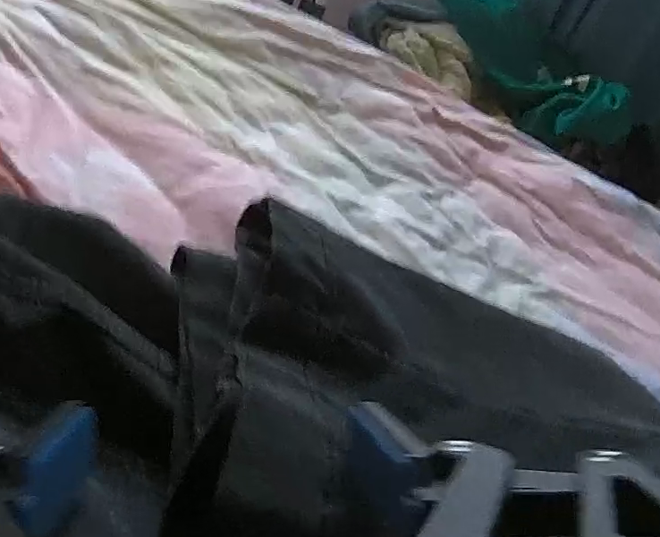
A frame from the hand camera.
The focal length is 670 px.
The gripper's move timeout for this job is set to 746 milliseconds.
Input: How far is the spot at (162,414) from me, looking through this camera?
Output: 18.6 cm.
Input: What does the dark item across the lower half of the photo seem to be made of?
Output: It seems to be made of woven fabric.
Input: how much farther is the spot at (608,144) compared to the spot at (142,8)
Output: 97.0 cm.
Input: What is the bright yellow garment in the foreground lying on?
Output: The garment is black; it's on a pastel sheet.
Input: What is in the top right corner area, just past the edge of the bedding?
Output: A bunched green cloth-like item
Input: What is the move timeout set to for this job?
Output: The move timeout is 746 milliseconds.
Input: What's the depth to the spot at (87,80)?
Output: 41.2 cm.
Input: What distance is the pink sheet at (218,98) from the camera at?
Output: 49.3 cm.
